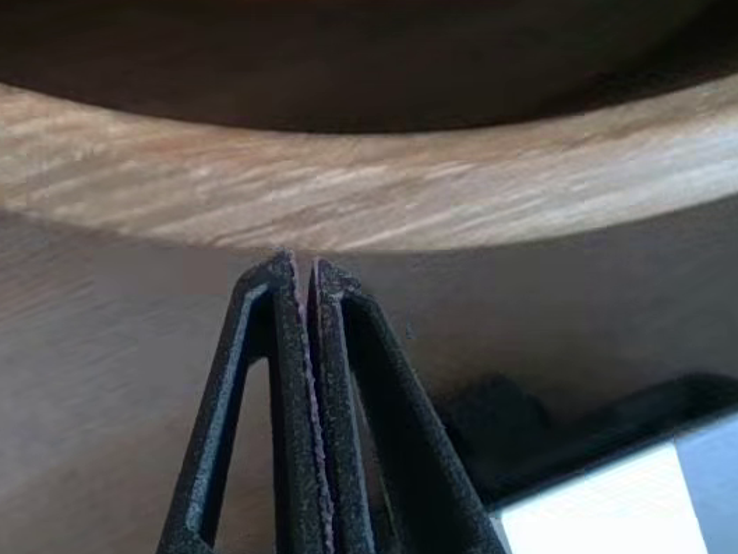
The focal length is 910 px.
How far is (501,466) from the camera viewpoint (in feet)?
1.757

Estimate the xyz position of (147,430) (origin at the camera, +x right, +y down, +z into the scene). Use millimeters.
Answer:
(-191, 132, 749)

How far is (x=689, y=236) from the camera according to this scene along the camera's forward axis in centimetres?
75.8

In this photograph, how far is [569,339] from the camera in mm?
744

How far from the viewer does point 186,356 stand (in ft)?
2.425

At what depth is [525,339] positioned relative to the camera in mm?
735

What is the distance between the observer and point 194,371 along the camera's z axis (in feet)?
2.406

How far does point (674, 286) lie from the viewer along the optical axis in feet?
2.492

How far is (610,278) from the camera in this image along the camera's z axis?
0.746 m

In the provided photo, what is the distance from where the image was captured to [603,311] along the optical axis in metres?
0.747
